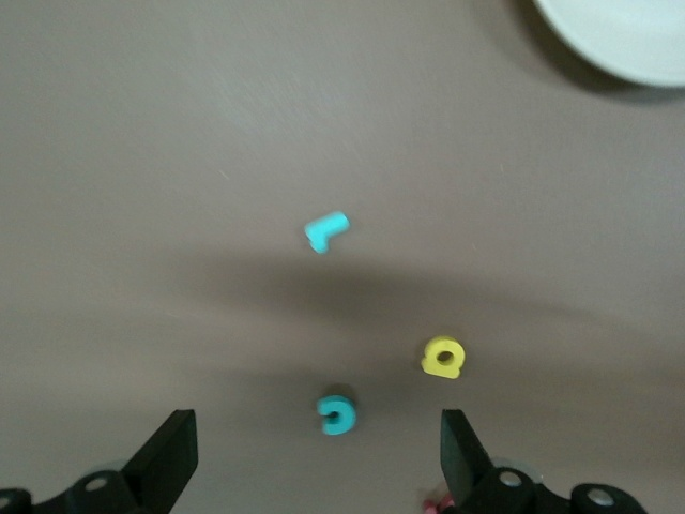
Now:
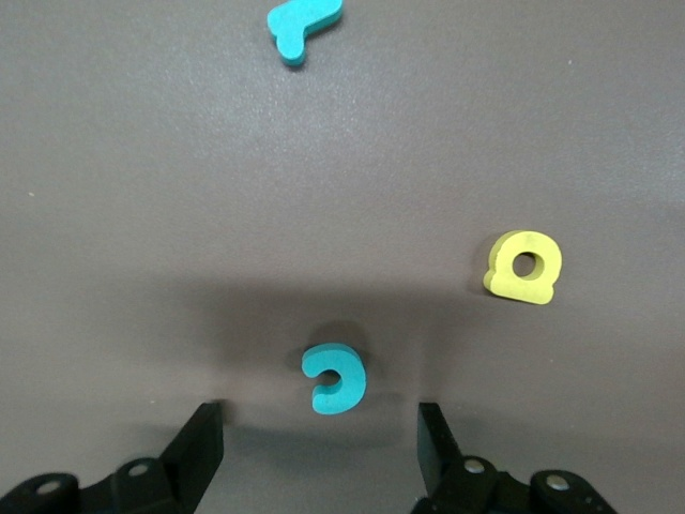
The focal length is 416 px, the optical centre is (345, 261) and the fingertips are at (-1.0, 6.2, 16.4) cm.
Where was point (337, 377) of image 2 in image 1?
[338, 415]
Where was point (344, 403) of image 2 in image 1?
[341, 429]
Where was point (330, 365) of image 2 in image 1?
[334, 409]
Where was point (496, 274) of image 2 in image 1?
[427, 363]
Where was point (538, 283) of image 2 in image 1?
[451, 367]
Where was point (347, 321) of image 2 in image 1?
[344, 384]
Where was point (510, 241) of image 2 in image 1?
[435, 344]
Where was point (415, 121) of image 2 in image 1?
[384, 280]
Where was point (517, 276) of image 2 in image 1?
[439, 363]
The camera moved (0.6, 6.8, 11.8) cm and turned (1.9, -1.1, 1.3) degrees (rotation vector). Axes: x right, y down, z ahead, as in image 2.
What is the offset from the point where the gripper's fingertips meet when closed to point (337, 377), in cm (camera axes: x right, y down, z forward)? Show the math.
Match in image 1: (338, 415)
Lens distortion: small
Corrected for the turn = (338, 415) rotated by (-1.9, 1.1, -1.3) degrees = (350, 431)
Disparity in y = 431 − 377 = 54 px
Pixels from centre = 431 − 261 = 170 px
Depth = (focal length × move down − pixels from centre × move ahead) ÷ disparity = (416 × 6.8 − 170 × 11.8) ÷ 54 = (2828.8 − 2006) ÷ 54 = 822.8 ÷ 54 = 15.2 cm
Right of the camera = (x − centre x) × depth ÷ focal length = (337 − 345) × 15.2 ÷ 416 = -0.3 cm
Down from the camera = (y − centre y) × depth ÷ focal length = (377 − 261) × 15.2 ÷ 416 = 4.2 cm
From the fingertips = (right, down, depth) − fingertips = (-0.3, 4.2, 15.2) − (-1.0, 6.2, 16.4) = (0.7, -2.0, -1.2) cm
Would the fingertips close on that exact spot? no
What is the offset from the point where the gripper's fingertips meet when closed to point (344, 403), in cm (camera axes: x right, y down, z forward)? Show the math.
Match in image 1: (341, 429)
Lens distortion: small
Corrected for the turn = (341, 429) rotated by (-1.9, 1.1, -1.3) degrees = (353, 445)
Disparity in y = 445 − 403 = 42 px
Pixels from centre = 445 − 261 = 184 px
Depth = (focal length × move down − pixels from centre × move ahead) ÷ disparity = (416 × 6.8 − 184 × 11.8) ÷ 42 = (2828.8 − 2171.2) ÷ 42 = 657.6 ÷ 42 = 15.7 cm
Right of the camera = (x − centre x) × depth ÷ focal length = (344 − 345) × 15.7 ÷ 416 = 0.0 cm
Down from the camera = (y − centre y) × depth ÷ focal length = (403 − 261) × 15.7 ÷ 416 = 5.4 cm
From the fingertips = (right, down, depth) − fingertips = (0.0, 5.4, 15.7) − (-1.0, 6.2, 16.4) = (1.0, -0.8, -0.7) cm
Would the fingertips close on that exact spot? yes
